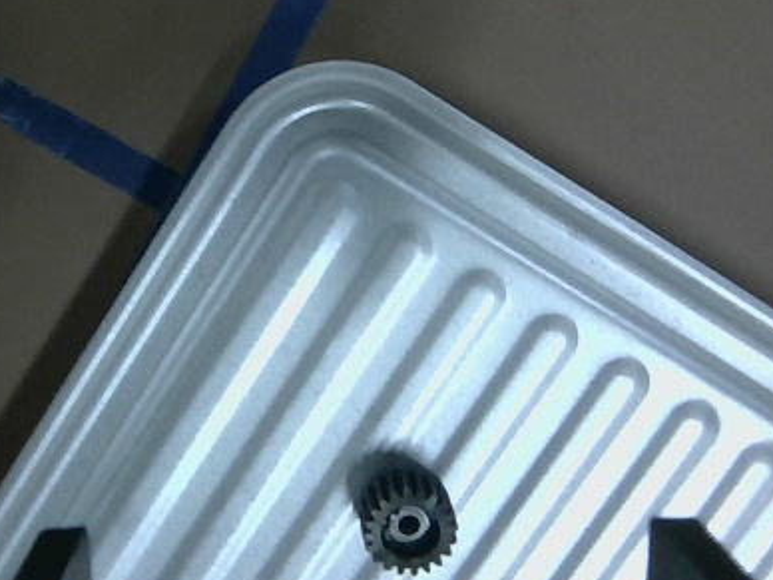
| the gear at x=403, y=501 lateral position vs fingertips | Right by 0.012 meters. |
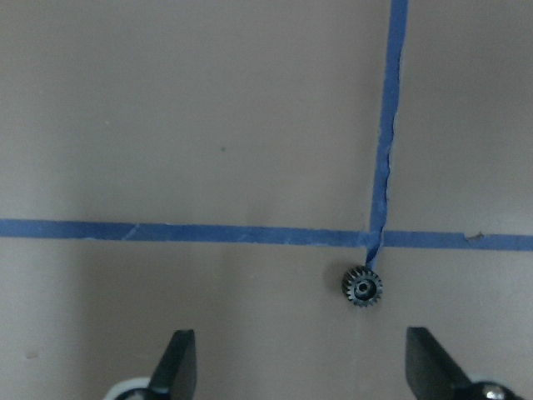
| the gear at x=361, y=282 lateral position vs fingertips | Right by 0.040 meters. |
